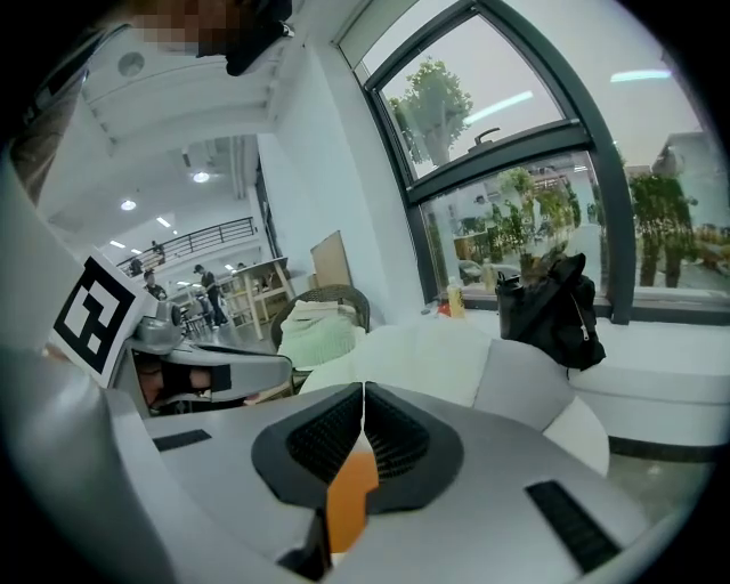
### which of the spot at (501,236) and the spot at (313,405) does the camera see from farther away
spot at (501,236)

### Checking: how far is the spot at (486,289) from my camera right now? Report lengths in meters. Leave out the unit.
0.815

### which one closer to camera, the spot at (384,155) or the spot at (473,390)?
spot at (473,390)

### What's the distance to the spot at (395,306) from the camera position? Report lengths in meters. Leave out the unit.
0.867

